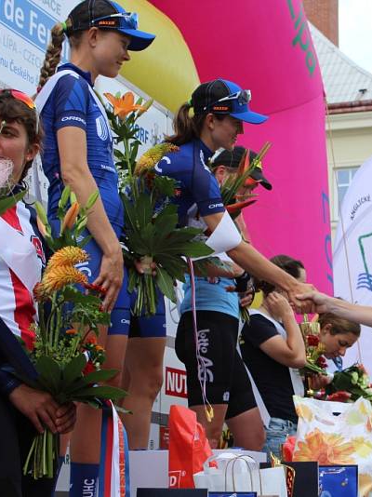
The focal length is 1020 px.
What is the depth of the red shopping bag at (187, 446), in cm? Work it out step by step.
Edge pixels: (187, 407), (187, 488)
Physical size ≈ 33.5 cm
Size in the image = 488 − 407 = 81 px
Distance = focal length × physical size ÷ size in the image = 1020 × 33.5 ÷ 81 = 421.9 cm
